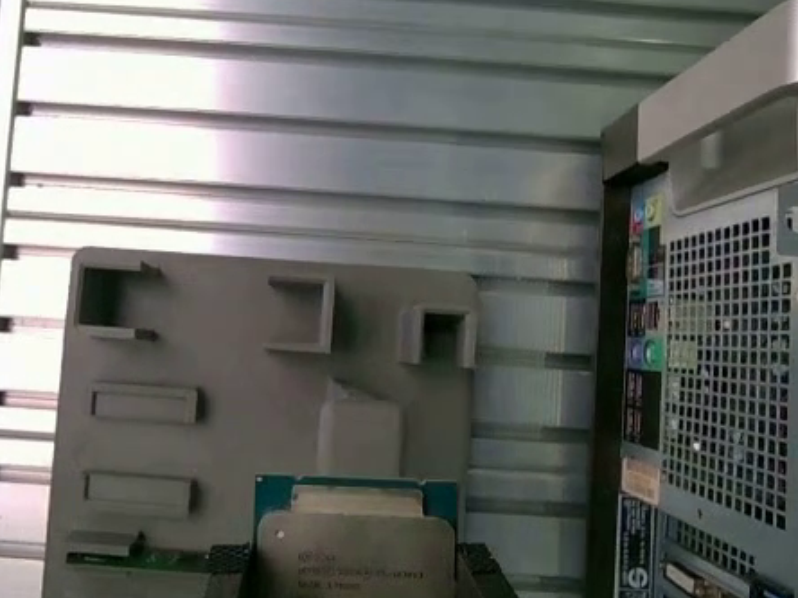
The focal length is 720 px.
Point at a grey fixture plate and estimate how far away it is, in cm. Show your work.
Location: (189, 395)
Opposite edges: (57, 437), (465, 464)
Apparent size = sqrt((465 - 57)^2 + (464 - 437)^2) = 409 px
True size: about 21.6 cm
Depth = focal length * true size / apparent size = 720 * 21.6 / 409 = 38.0 cm
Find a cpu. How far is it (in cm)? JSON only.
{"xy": [347, 595], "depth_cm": 15.0}
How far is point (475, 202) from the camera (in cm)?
39.2
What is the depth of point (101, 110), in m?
0.40
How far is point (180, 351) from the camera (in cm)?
37.9
